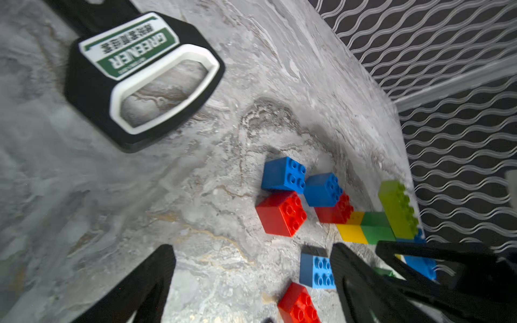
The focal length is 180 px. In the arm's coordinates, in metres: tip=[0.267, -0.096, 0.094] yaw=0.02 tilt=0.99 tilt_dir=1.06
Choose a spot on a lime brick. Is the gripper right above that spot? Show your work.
Lime brick: at (397, 212)
Spot straight below the gripper: (196, 242)
Error right in the image ~ 0.220 m
Error up in the image ~ 0.024 m
Image right, in the arm's axes = (cos(yaw), sin(yaw)) = (cos(0.02), sin(0.02)) = (1.000, 0.020)
Image up, in the arm's axes = (-sin(yaw), cos(yaw)) = (-0.020, 1.000)
Move = error right * image right + error up * image up = 0.220 * (1.000, 0.020) + 0.024 * (-0.020, 1.000) = (0.220, 0.028) m
Goal = tip + move = (0.267, -0.096) + (0.220, 0.028) = (0.487, -0.068) m
Distance to move = sqrt(0.220**2 + 0.028**2) = 0.222 m
Lined up (within 0.02 m)? 0.222 >= 0.02, so no
